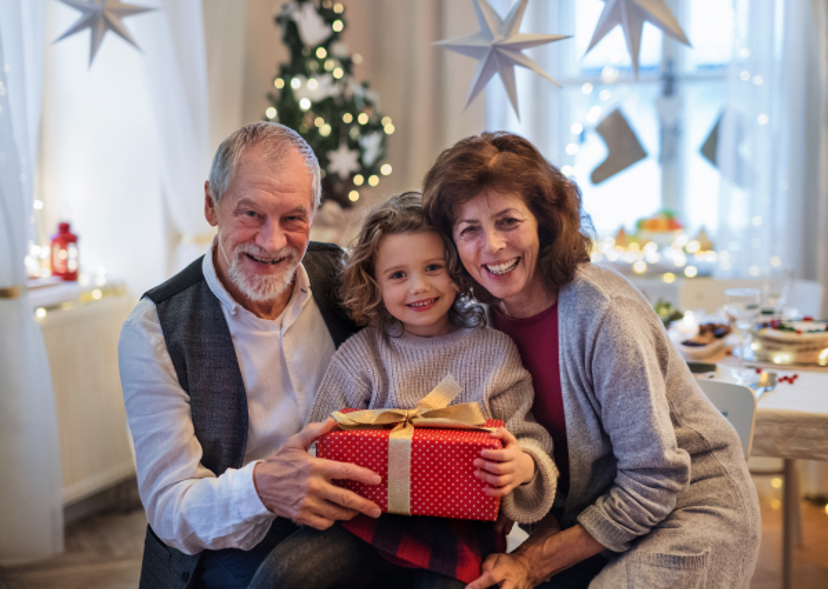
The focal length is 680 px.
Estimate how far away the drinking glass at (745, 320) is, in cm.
220.9
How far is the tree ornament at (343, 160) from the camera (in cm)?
392.0
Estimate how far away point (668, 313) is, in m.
2.45
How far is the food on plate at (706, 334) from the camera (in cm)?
239.5
